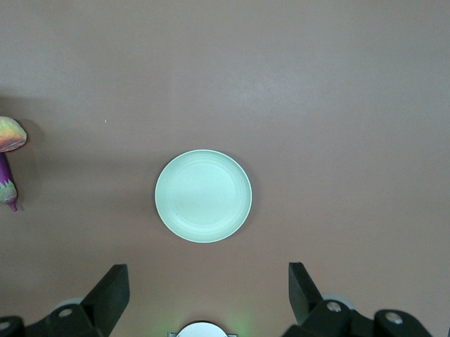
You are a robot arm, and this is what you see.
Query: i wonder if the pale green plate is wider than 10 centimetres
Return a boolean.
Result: True
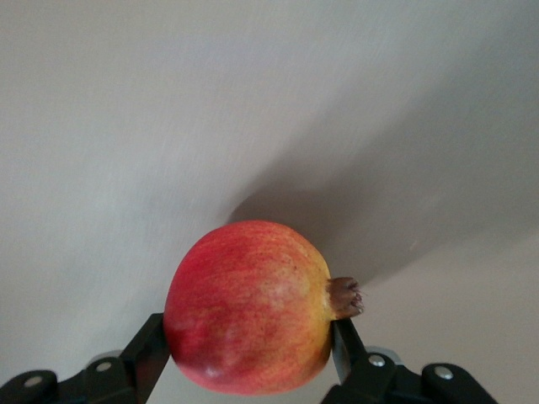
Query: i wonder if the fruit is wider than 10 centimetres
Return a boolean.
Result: False
